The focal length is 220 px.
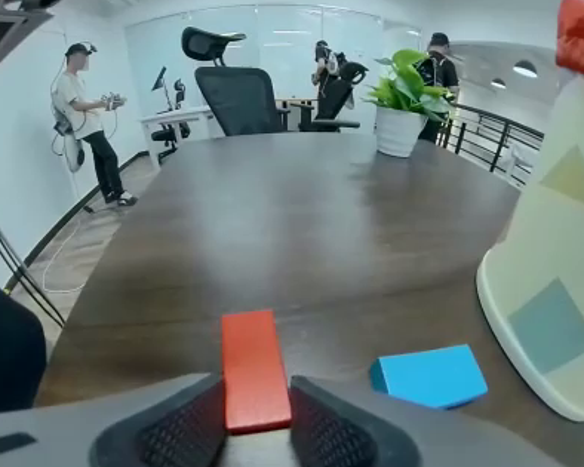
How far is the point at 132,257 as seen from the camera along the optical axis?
0.177 meters

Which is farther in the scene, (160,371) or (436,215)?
(436,215)

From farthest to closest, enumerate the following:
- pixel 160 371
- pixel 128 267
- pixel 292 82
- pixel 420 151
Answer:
1. pixel 292 82
2. pixel 420 151
3. pixel 128 267
4. pixel 160 371

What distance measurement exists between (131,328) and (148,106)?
16.195ft

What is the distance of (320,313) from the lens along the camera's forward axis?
139 mm

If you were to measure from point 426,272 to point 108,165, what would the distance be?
8.835ft

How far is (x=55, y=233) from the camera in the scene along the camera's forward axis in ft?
5.290

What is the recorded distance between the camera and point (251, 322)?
124mm

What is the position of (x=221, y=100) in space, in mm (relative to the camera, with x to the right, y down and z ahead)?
(-282, -578, 869)

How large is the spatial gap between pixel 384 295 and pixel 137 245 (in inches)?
9.01

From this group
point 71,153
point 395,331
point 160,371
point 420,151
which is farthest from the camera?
point 71,153

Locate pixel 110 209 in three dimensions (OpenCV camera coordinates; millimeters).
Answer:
(-1926, -320, 1951)

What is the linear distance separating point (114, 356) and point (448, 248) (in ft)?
0.978

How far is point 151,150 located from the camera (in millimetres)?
2466

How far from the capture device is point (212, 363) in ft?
0.344

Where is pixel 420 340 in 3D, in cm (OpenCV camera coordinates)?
(8.4, 6.5, 12.4)

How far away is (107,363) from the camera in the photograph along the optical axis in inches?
3.68

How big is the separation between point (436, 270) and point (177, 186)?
345mm

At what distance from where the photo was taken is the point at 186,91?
3378 millimetres

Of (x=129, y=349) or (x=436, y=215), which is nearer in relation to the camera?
(x=129, y=349)

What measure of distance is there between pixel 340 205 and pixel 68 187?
3.110 metres

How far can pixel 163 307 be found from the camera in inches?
5.28

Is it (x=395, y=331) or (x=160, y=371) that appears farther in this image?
(x=395, y=331)
